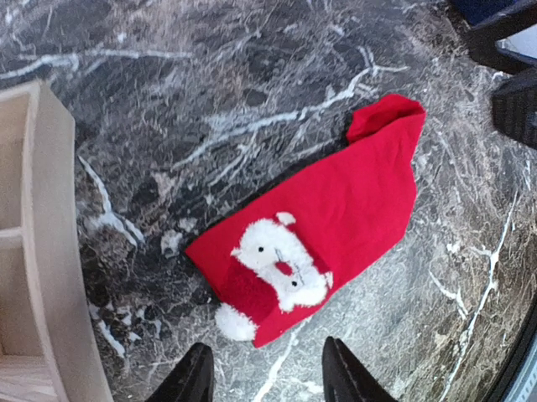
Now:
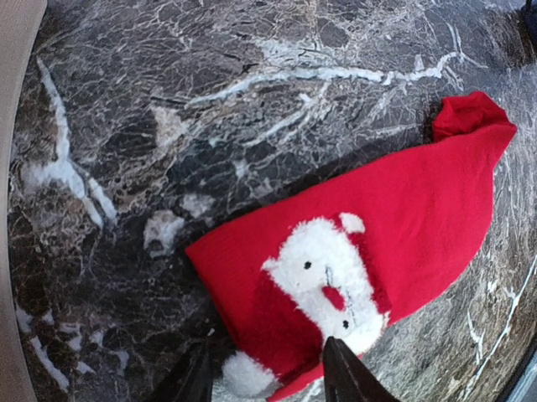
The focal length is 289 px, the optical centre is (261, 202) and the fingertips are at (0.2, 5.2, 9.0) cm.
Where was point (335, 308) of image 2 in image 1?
[284, 274]
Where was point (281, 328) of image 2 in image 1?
[249, 289]
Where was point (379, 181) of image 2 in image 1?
[300, 187]
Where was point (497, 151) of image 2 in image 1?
[412, 137]
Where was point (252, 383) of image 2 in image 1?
[234, 323]
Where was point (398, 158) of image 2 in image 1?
[312, 168]
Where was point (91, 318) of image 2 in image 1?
[136, 301]
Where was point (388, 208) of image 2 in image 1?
[312, 203]
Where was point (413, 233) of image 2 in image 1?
[339, 216]
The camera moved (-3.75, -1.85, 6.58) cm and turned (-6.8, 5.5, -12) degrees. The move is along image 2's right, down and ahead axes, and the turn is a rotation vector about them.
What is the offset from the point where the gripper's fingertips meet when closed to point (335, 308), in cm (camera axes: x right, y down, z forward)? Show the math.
In image 1: (284, 274)
Lens distortion: small
Corrected for the turn = (284, 274) rotated by (6.8, -5.5, 12) degrees = (245, 239)
Parallax in x = 245 - 335 = -90 px
Pixels from centre = 245 - 261 = -16 px
Depth = (focal length · move right - pixels from centre · move ahead) / parallax = (289 · (-3.75) - (-16) · 6.58) / (-90) = (-1083.75 - (-105.28)) / (-90) = -978.47 / (-90) = 10.9 cm
Right of the camera ≈ 3.0 cm
Down from the camera ≈ 4.3 cm
From the fingertips = (right, down, depth) - fingertips = (3.0, 4.3, 10.9) - (0.2, 5.2, 9.0) = (2.8, -0.9, 1.9) cm
Between the fingers? no
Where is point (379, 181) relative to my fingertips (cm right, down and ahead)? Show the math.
In image 1: (300, 187)
Lens distortion: too large to triangulate
Estimated depth ≈ 11.1 cm
Right of the camera ≈ 4.8 cm
Down from the camera ≈ -0.9 cm
From the fingertips = (right, down, depth) - fingertips = (4.8, -0.9, 11.1) - (0.2, 5.2, 9.0) = (4.6, -6.1, 2.1) cm
Between the fingers? no
